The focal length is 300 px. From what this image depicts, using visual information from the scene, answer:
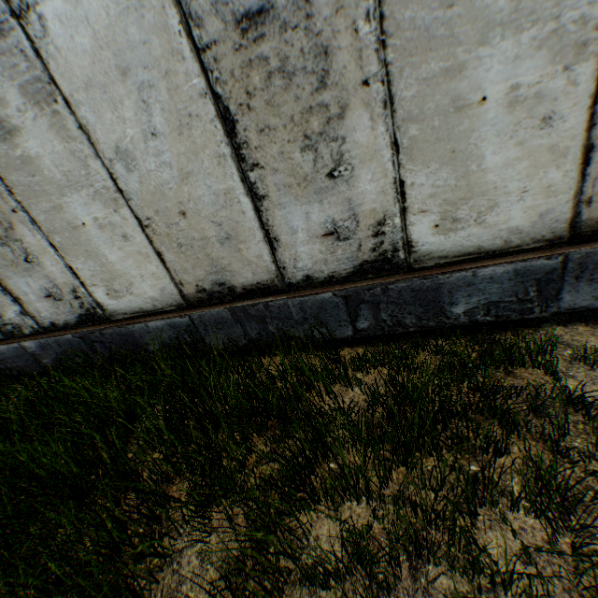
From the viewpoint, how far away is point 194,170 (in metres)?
2.61

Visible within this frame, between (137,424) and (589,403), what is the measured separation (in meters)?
3.40

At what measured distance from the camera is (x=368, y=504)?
2072 mm

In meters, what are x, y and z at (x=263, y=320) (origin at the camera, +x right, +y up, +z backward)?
(-0.41, -0.24, -3.38)

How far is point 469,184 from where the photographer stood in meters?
2.30

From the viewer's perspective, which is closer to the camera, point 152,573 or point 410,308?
point 152,573

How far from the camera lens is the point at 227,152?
8.13 feet

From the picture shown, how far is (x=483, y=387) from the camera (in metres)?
2.54

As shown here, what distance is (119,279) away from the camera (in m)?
3.47

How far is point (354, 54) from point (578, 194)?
192cm

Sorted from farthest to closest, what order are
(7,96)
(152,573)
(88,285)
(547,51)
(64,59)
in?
(88,285), (7,96), (64,59), (152,573), (547,51)

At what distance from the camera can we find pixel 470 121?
2.08 metres

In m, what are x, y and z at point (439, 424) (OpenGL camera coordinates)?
(1.12, -1.00, -2.38)

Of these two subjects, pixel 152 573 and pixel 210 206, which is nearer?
pixel 152 573

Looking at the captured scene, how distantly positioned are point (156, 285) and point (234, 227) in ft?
4.18

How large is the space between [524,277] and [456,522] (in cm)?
201

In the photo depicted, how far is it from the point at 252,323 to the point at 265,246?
986mm

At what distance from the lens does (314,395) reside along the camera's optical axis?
300cm

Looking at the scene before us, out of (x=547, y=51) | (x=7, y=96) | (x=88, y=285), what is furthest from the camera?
(x=88, y=285)

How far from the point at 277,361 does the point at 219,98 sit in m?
2.66

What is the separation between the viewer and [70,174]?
283cm

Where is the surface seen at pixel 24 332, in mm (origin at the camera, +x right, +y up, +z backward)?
(-3988, -482, -4348)

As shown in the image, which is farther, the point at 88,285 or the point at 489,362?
the point at 88,285
